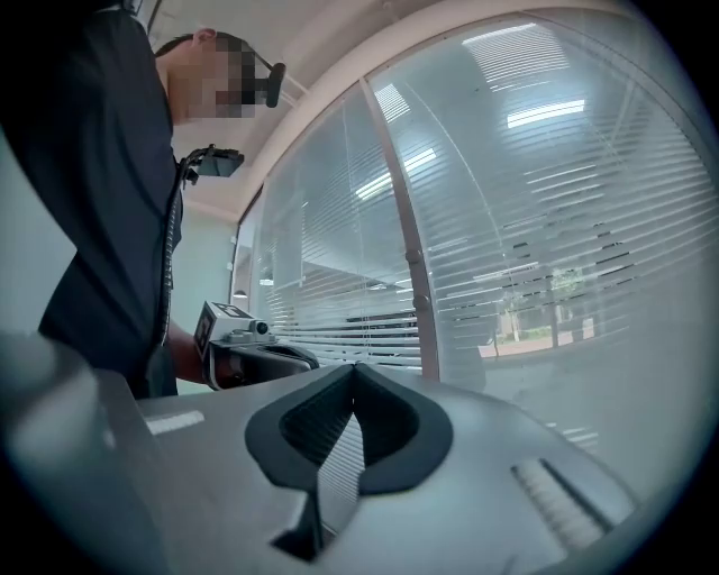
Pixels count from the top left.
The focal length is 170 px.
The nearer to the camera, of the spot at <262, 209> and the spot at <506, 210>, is the spot at <506, 210>.
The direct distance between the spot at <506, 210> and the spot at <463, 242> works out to 10 centimetres.
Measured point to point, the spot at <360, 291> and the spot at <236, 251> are 192 centimetres apart.
